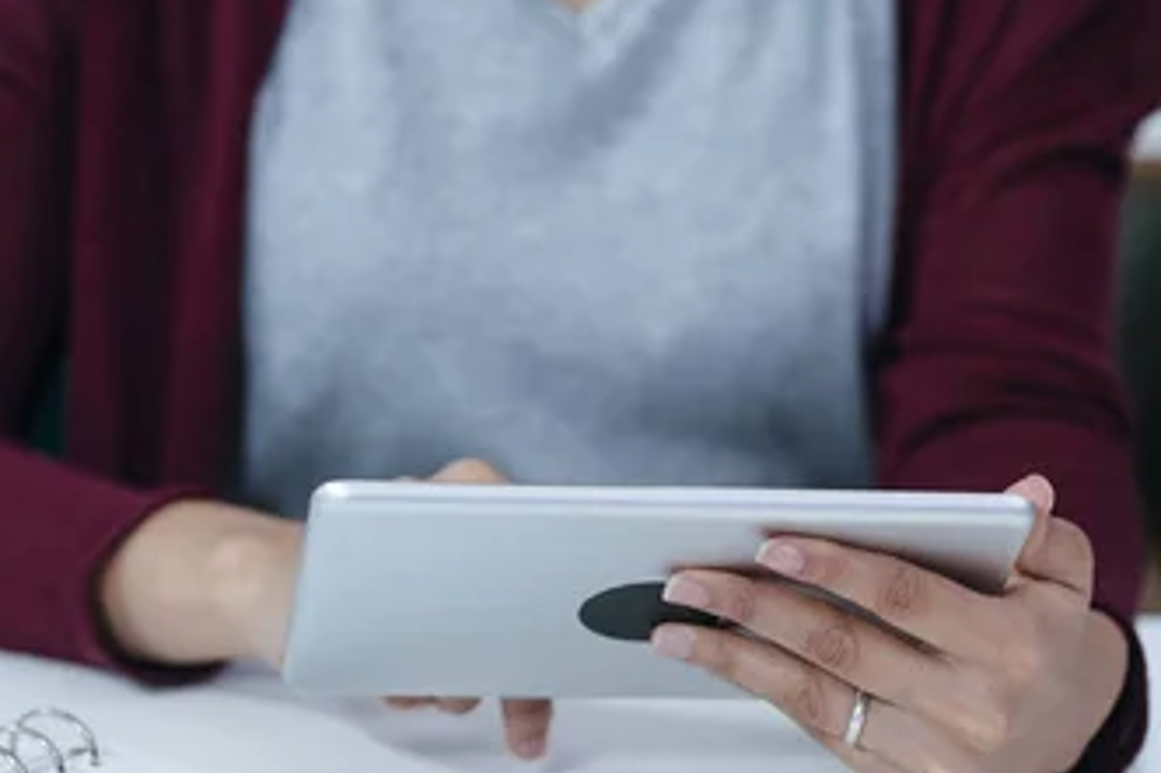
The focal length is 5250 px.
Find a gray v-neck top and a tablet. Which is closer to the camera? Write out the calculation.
Gray v-neck top: pixel (617, 120), depth ≈ 198.7 cm
Tablet: pixel (571, 575), depth ≈ 160.7 cm
Depths: 160.7 < 198.7
Answer: tablet
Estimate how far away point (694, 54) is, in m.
1.982
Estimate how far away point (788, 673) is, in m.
1.649
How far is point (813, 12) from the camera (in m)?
1.992
